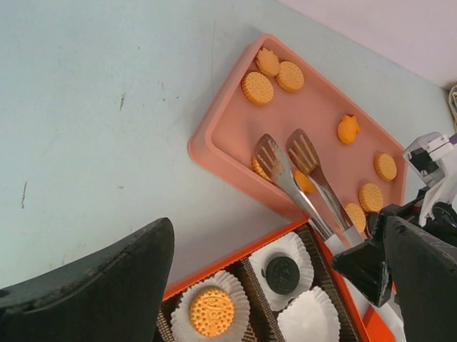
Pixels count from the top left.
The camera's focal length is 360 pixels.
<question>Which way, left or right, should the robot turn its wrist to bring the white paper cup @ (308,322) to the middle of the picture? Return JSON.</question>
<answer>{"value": "right"}</answer>
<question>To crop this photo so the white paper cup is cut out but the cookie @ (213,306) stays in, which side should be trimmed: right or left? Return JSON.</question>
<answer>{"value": "right"}</answer>
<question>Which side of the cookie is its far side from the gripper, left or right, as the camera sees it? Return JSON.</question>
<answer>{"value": "left"}</answer>
